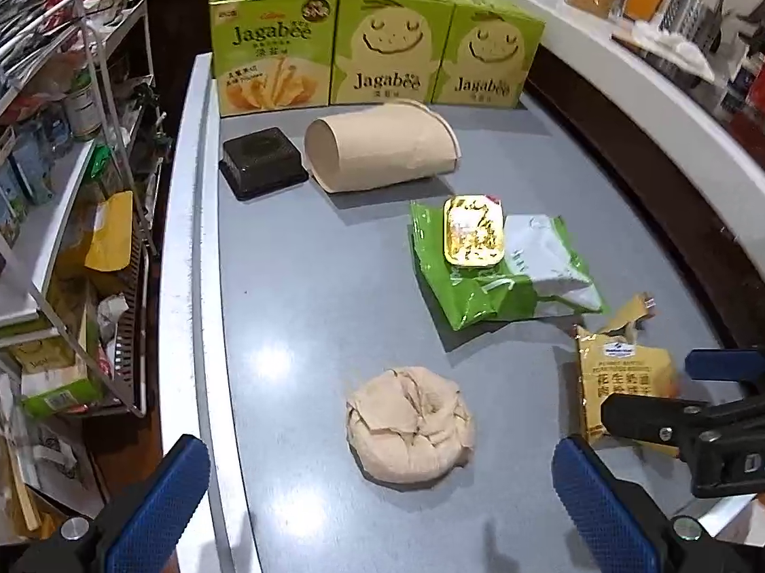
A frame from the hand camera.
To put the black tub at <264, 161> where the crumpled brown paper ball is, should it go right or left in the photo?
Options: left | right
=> right
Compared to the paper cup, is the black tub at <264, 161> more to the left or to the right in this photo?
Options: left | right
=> left
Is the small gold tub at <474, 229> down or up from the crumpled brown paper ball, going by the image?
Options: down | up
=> up
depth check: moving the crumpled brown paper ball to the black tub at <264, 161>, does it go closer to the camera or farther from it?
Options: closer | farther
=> farther
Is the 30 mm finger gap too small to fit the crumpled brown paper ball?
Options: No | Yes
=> Yes
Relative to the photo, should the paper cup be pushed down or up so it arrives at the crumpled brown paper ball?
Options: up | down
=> down
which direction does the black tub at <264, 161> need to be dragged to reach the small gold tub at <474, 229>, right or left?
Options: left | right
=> right
